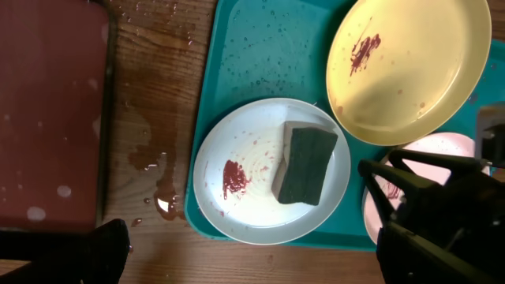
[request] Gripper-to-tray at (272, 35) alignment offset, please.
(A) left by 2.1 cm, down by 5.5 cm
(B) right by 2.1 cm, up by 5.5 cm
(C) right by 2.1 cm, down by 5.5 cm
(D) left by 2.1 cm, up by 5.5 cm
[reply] B
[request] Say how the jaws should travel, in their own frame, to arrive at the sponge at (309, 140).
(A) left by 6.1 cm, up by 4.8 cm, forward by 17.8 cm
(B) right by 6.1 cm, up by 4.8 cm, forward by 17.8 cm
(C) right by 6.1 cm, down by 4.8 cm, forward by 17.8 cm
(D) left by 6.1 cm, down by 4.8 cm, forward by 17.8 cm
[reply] C
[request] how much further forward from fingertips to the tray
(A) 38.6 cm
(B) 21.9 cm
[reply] B
